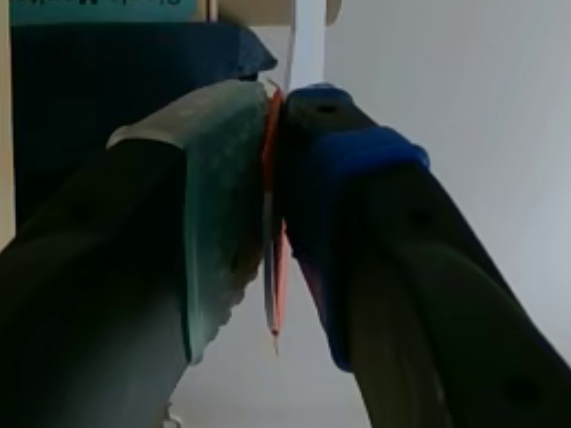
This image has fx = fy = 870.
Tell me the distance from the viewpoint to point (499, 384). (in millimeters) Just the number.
68
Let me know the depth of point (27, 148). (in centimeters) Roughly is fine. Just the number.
59
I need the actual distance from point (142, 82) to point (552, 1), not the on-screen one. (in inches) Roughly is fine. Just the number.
30
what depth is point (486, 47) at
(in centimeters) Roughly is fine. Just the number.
125
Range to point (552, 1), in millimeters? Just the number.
1164
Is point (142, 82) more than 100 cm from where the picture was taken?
No.
